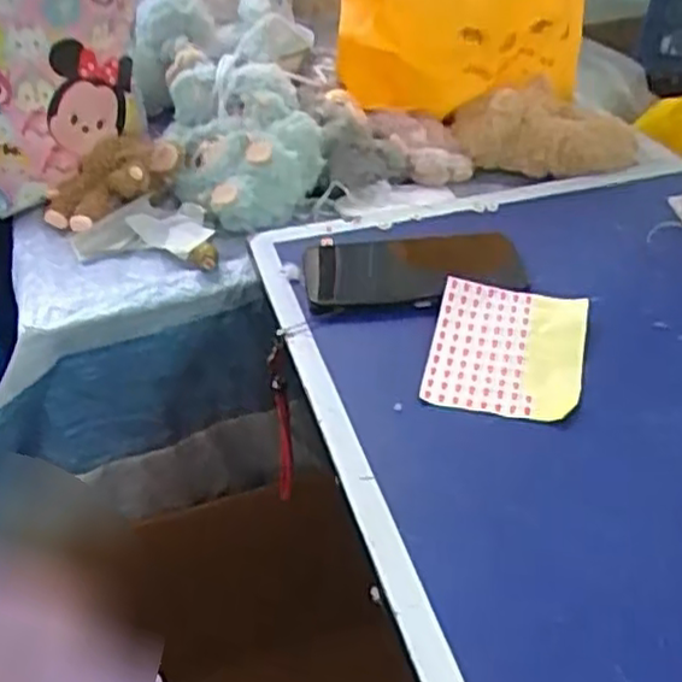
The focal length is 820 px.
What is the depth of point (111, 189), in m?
0.741
